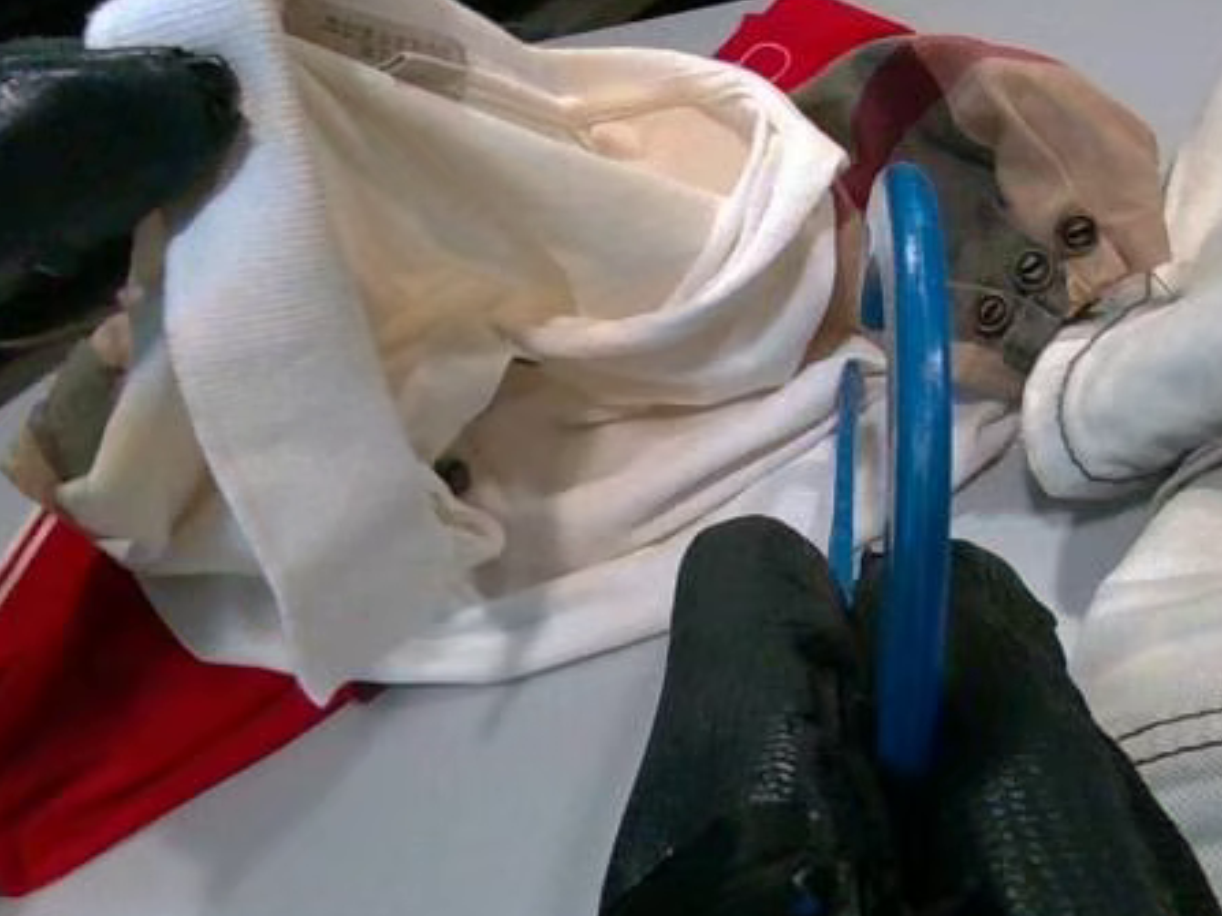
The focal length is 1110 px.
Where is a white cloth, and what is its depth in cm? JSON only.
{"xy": [539, 266], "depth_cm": 26.2}
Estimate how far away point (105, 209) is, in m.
0.18
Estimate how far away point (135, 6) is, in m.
0.18
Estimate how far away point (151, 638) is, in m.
0.32
